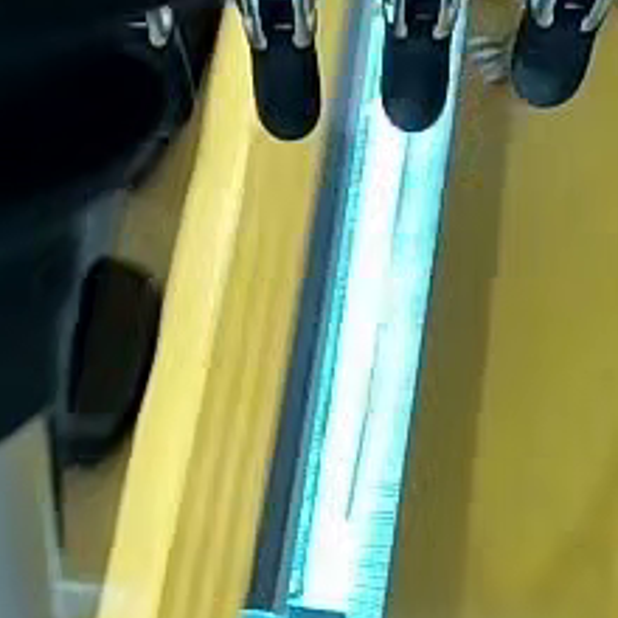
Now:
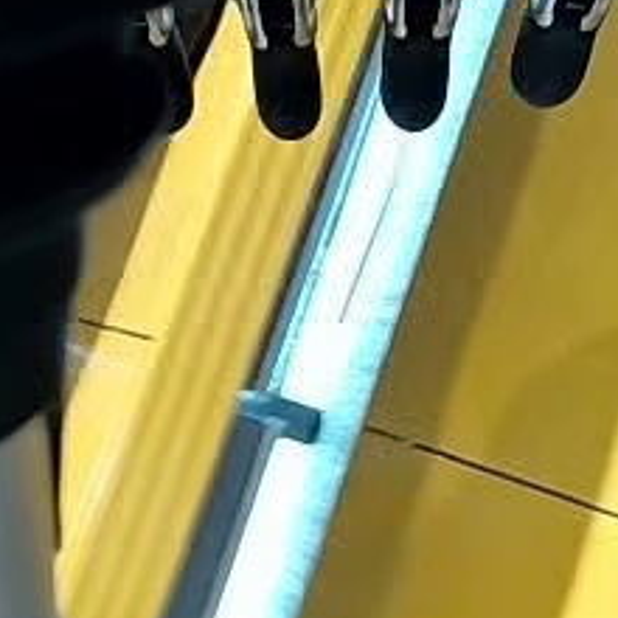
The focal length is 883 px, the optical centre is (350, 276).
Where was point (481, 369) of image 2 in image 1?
[481, 595]
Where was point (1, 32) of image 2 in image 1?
on the gripper
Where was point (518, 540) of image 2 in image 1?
out of view
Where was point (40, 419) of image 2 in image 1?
on the gripper
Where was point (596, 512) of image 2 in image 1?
out of view
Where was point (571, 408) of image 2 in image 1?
out of view
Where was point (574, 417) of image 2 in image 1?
out of view
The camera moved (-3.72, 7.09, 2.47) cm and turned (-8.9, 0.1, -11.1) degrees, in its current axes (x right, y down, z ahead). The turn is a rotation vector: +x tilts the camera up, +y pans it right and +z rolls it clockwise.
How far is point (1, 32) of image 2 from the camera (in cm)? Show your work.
In image 1: it moves with the camera, so can't triangulate
Estimated depth ≈ 5.2 cm
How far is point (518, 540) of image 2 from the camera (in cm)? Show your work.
In image 1: out of view, so can't triangulate
Estimated depth ≈ 53.7 cm
